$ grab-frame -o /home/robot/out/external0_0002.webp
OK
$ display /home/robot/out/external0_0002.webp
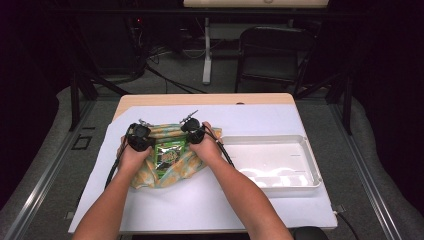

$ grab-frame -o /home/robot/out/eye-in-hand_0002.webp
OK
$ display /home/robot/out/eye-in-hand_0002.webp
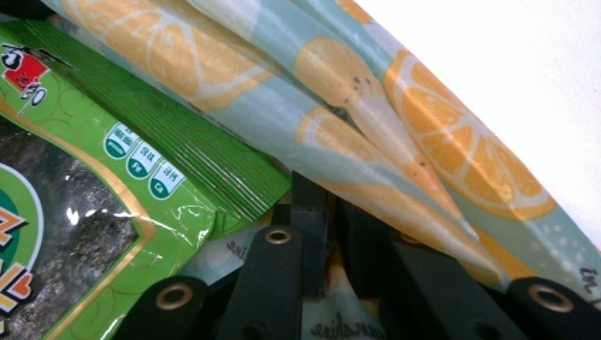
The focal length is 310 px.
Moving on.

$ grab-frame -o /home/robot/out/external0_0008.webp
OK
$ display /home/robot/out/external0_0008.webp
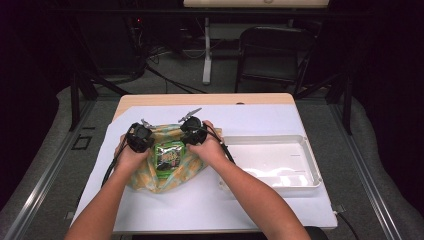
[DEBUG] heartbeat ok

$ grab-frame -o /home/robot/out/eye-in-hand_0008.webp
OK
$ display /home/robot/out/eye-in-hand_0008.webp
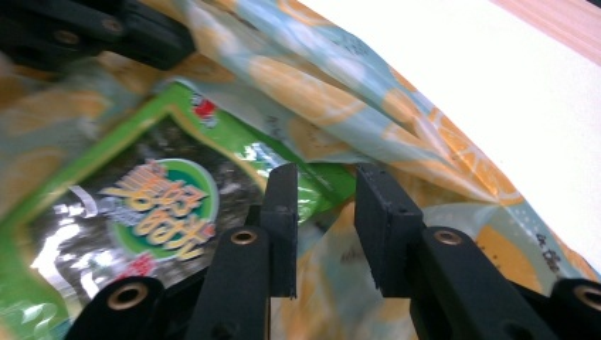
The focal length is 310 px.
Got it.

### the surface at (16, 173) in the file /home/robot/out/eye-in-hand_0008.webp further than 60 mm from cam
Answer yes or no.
yes

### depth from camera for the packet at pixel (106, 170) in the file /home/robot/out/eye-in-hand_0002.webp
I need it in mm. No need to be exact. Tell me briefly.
About 89 mm.

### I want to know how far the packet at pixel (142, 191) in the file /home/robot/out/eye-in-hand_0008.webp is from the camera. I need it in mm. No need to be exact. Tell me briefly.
That's 150 mm.

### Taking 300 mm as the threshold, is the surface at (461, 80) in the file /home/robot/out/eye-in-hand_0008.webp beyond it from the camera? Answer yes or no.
no

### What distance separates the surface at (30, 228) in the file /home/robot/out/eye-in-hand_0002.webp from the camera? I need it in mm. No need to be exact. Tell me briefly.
It's 85 mm away.

